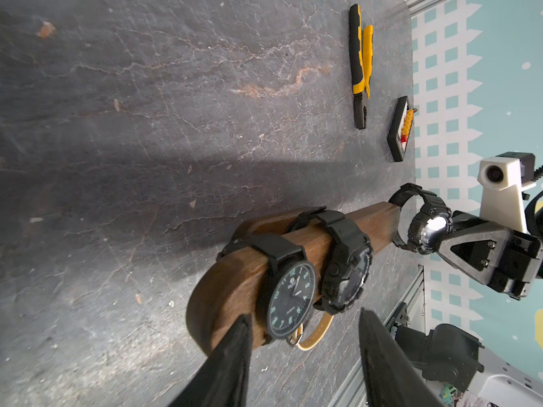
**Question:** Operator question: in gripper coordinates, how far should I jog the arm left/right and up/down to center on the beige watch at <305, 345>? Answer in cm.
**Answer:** right by 0.1 cm; down by 16.2 cm

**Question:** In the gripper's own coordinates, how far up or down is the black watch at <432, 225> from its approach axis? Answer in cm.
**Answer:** down by 5.4 cm

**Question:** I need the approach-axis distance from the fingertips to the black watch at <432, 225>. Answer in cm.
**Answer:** about 15.4 cm

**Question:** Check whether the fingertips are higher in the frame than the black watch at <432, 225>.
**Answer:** no

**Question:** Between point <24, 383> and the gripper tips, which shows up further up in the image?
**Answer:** the gripper tips

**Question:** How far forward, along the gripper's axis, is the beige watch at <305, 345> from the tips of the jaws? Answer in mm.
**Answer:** about 93 mm

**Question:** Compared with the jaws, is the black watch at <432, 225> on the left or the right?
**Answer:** right

